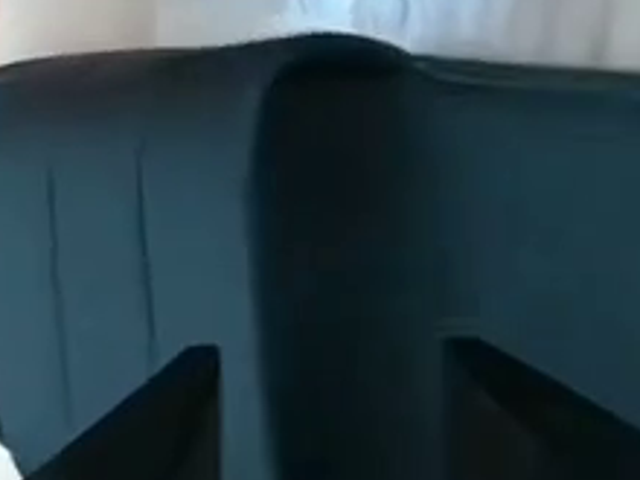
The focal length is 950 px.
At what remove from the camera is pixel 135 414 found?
0.083 metres

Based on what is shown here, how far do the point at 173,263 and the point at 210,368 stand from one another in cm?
5.1

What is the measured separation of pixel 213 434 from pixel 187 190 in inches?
2.23

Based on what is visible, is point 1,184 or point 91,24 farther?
point 91,24

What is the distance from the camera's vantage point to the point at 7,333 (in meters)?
0.165

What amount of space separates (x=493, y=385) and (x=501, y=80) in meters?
0.082

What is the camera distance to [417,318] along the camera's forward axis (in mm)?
169

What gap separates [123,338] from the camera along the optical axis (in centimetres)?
15.1

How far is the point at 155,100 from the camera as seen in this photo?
0.471 ft

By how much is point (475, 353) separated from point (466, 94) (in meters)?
0.070

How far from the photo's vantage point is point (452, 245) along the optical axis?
165 mm

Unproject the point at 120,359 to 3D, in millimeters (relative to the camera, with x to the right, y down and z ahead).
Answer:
(-33, 19, 152)

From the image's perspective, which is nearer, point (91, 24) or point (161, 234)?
point (161, 234)

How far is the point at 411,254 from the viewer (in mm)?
167

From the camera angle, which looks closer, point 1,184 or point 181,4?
point 1,184

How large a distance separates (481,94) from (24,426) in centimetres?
9.9

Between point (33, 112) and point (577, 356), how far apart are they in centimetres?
10.0

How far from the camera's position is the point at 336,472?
174 mm

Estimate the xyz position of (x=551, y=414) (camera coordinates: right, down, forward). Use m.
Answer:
(0.020, 0.015, 0.085)

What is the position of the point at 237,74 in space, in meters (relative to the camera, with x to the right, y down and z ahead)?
(-0.013, -0.025, 0.140)

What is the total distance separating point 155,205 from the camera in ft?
0.469
